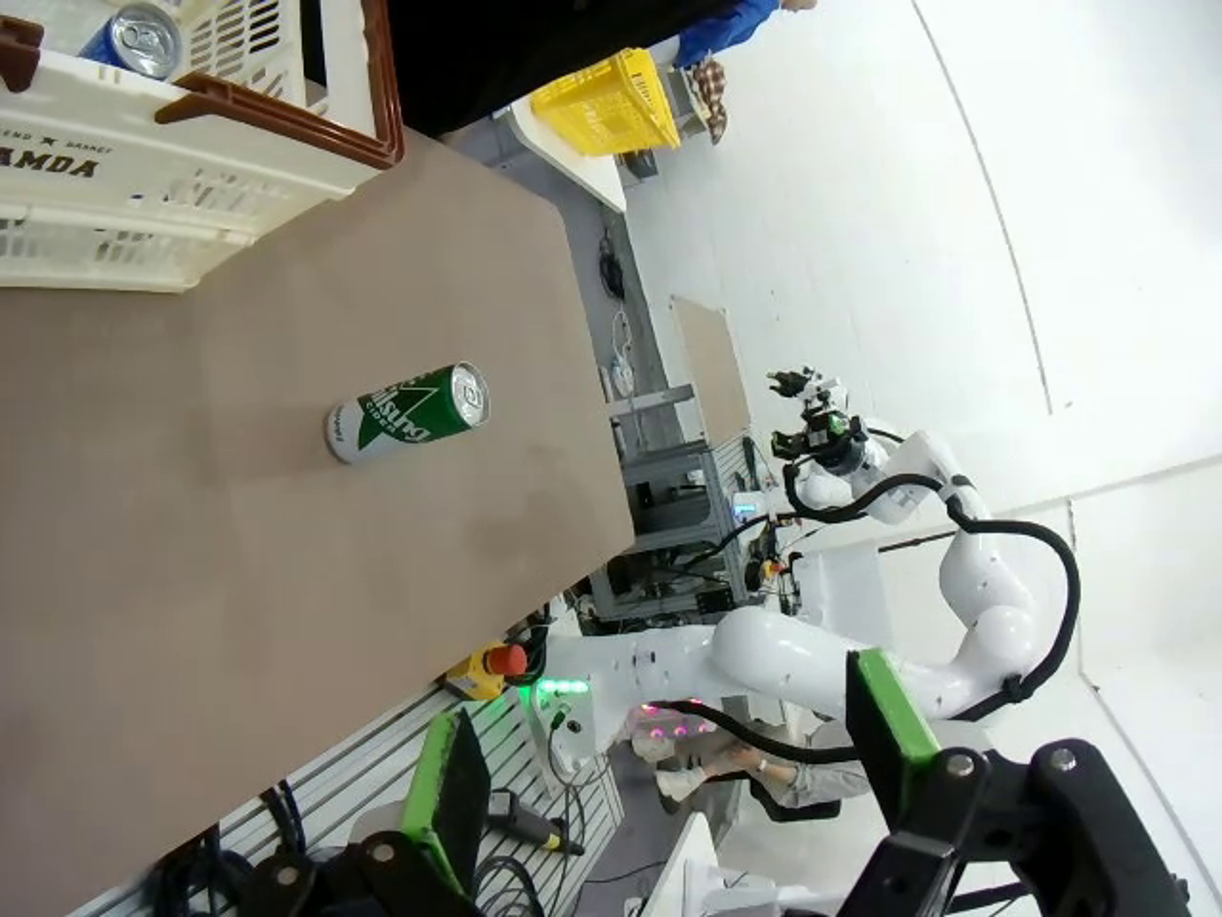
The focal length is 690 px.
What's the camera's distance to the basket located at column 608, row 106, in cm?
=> 114.3 cm.
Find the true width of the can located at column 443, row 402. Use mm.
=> It's about 50 mm across.
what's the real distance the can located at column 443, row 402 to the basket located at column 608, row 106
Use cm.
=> Approximately 90.4 cm.
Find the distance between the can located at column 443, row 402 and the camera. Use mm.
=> Somewhere near 491 mm.
